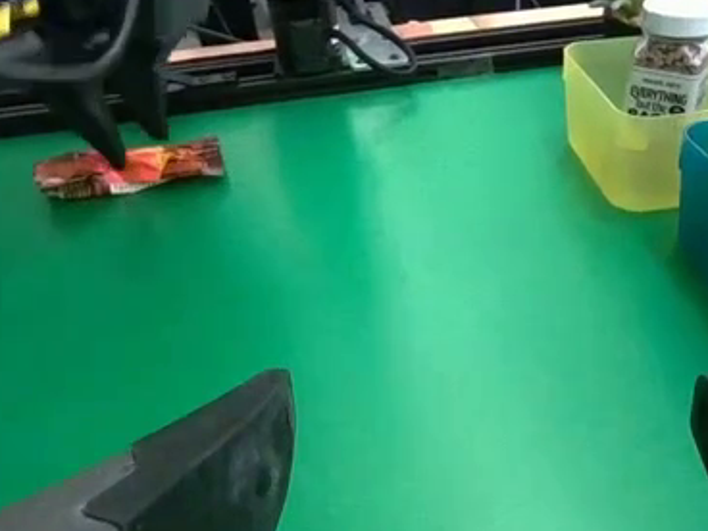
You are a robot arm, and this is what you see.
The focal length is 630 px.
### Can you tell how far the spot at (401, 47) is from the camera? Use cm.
57.6 centimeters

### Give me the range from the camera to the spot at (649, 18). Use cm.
34.3 centimeters

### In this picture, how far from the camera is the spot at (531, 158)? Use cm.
43.5 centimeters

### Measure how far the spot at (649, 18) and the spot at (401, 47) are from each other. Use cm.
27.0 centimeters

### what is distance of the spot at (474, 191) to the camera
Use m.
0.409 meters

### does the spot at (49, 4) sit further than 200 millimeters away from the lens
Yes

